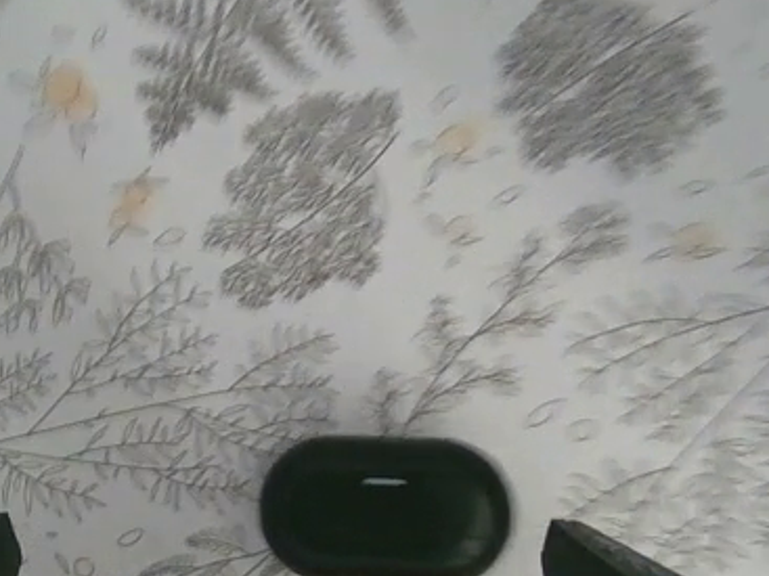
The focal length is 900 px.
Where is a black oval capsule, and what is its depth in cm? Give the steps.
Position in the image: (382, 512)
Opposite edges: (258, 507), (509, 516)
Size in pixels = √((509 - 258)² + (516 - 507)²) = 251 px
Real size ≈ 6.6 cm
Depth = focal length · real size / size in pixels = 900 · 6.6 / 251 = 23.7 cm
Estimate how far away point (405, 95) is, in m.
0.265
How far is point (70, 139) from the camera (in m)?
0.279
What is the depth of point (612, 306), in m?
0.251
